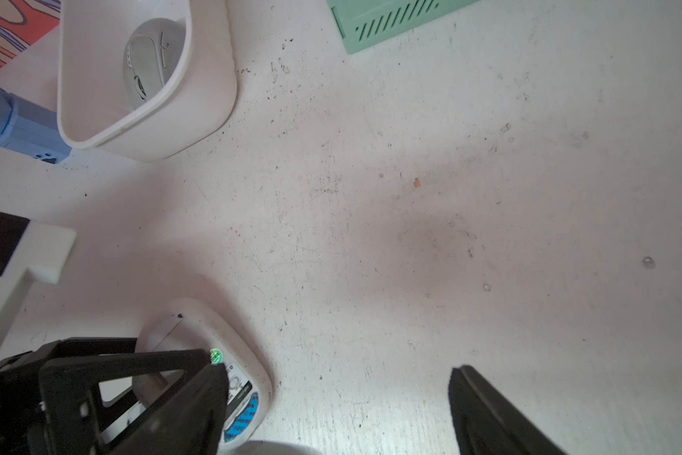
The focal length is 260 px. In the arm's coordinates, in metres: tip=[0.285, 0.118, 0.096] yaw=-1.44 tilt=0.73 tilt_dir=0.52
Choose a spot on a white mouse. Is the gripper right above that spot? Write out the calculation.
White mouse: pixel (158, 37)
Going straight down, the gripper lands at: (389, 338)
Error right in the image ≈ -0.212 m
Error up in the image ≈ 0.257 m
Image right, in the arm's axes = (cos(yaw), sin(yaw)) = (cos(-1.44), sin(-1.44)) = (0.130, -0.991)
Image up, in the arm's axes = (-sin(yaw), cos(yaw)) = (0.991, 0.130)
Move = error right × image right + error up × image up = -0.212 × (0.130, -0.991) + 0.257 × (0.991, 0.130) = (0.227, 0.244) m
New position = tip + move = (0.285, 0.118) + (0.227, 0.244) = (0.512, 0.362) m
Length of the move = √(0.227² + 0.244²) = 0.333 m
Lined up (within 0.02 m)? 0.333 ≥ 0.02, so no
